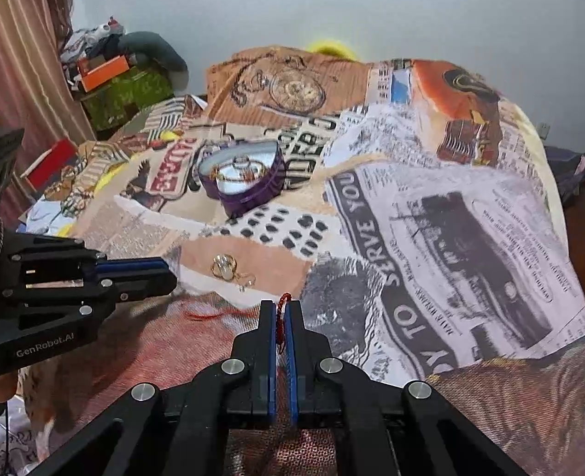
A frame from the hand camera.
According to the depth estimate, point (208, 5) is 1.115 metres from the camera.
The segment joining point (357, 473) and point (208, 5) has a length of 1.758 metres.
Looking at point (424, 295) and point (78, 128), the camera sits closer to point (424, 295).
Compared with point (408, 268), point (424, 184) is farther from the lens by 0.065 metres.
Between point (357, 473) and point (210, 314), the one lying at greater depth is point (210, 314).
